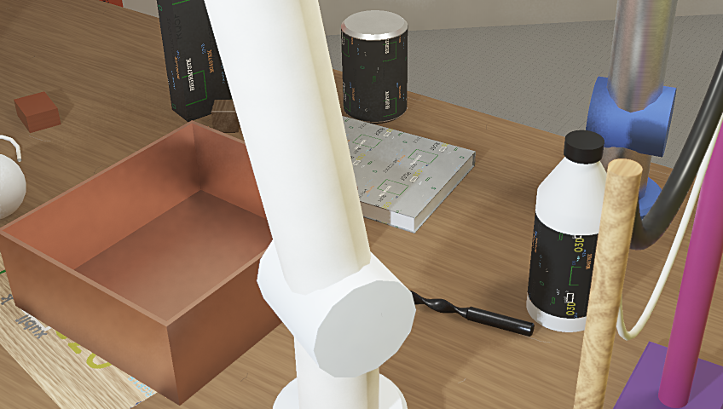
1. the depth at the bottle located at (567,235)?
78.3 cm.
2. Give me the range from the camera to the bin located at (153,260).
92.3 cm.
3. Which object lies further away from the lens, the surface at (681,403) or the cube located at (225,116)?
The cube located at (225,116).
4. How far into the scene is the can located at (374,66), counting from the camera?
108.9 cm.
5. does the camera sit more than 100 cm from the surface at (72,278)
No.
